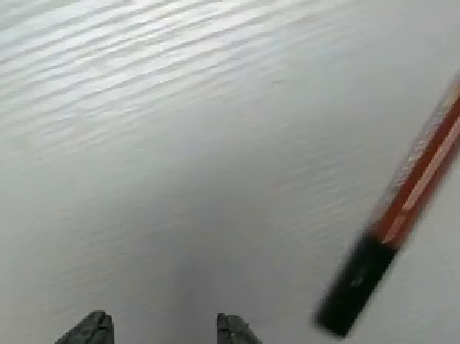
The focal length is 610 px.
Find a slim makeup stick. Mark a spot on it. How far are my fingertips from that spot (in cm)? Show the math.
Where the fingertips would meet: at (163, 327), depth ~ 14.9 cm
Slim makeup stick: at (414, 185), depth ~ 21.1 cm
Forward = object depth - fingertip depth = 21.1 - 14.9 = 6.2 cm
Right of the fingertips ~ 8.6 cm
Down from the fingertips ~ -4.3 cm
Straight-line distance = sqrt(forward**2 + right**2 + down**2) = sqrt(6.2**2 + 8.6**2 + (-4.3)**2) = 11.4 cm
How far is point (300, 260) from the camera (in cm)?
22.1
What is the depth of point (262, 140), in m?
0.210
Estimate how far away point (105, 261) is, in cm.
22.1
